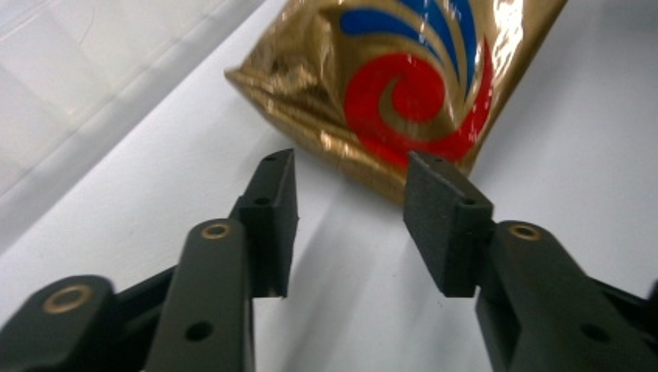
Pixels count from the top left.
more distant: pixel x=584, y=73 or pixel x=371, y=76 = pixel x=584, y=73
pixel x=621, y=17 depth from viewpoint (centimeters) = 18.9
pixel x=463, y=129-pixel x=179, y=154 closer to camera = pixel x=463, y=129
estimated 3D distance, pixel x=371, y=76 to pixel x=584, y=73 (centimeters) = 12.6
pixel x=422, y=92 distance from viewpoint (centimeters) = 11.4
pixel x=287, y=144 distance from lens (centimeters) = 15.1
